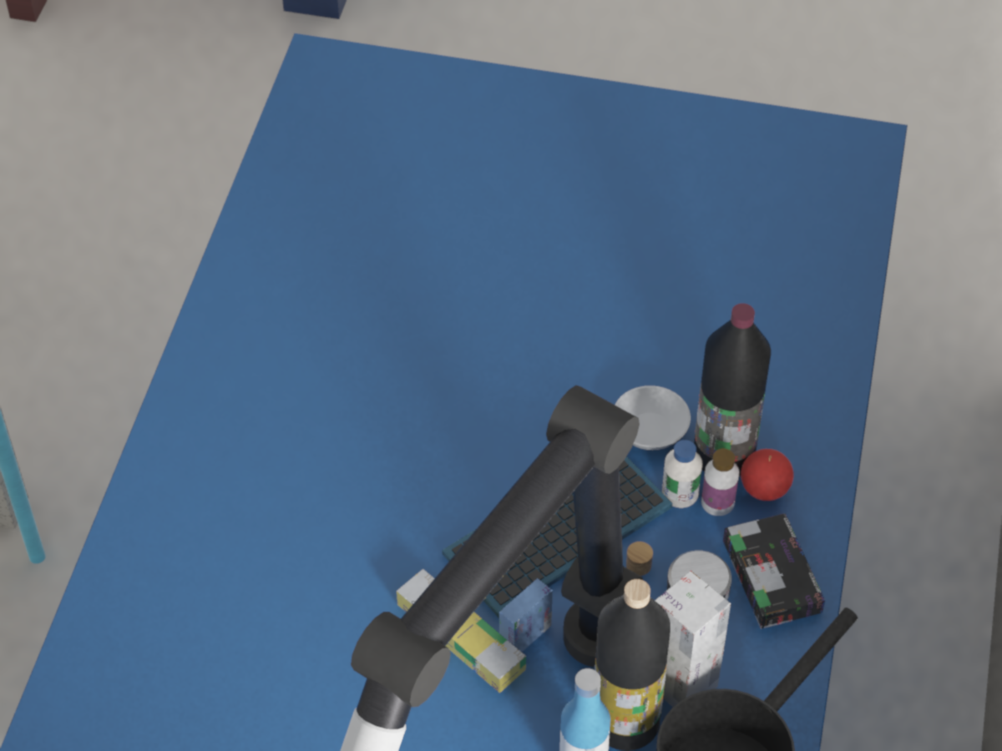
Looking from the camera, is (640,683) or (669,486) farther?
(669,486)

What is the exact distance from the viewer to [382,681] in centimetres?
222.1

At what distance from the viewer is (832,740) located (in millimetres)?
3393

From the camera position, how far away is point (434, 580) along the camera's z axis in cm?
227.3

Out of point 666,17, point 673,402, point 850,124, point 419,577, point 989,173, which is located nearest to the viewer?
point 419,577

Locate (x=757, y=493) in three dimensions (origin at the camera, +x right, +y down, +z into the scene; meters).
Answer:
(0.354, 0.163, 2.903)

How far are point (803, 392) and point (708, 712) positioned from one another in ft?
1.90

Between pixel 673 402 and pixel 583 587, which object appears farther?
pixel 673 402

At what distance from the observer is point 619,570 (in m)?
2.63

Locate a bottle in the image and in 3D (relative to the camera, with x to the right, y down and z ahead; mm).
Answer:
[585, 717], at (102, 411, 2530)

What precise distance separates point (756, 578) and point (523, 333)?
55.0cm

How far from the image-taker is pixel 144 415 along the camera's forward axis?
303.2cm

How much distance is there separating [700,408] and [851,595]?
0.82 meters

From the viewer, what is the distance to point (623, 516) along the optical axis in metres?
2.90

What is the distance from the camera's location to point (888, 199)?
10.808 feet

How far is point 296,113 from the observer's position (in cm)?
341.5

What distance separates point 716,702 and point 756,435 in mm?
423

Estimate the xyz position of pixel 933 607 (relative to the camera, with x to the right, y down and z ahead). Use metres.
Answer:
(0.730, 0.391, 3.550)
